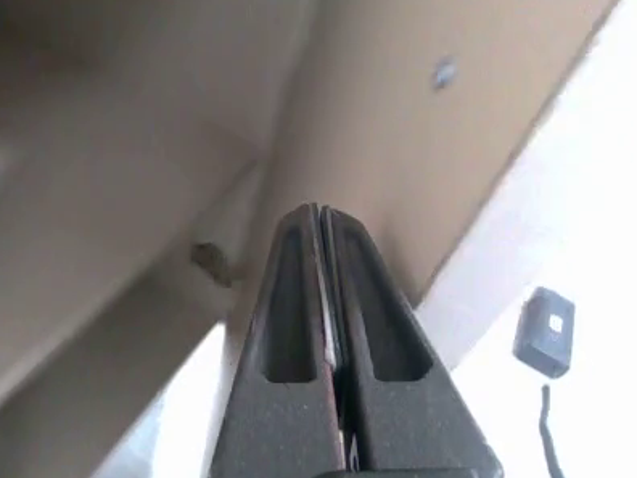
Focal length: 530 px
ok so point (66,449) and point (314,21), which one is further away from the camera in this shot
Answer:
point (66,449)
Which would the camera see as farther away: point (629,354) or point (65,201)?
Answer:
point (629,354)
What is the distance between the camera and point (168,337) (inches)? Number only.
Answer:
26.7
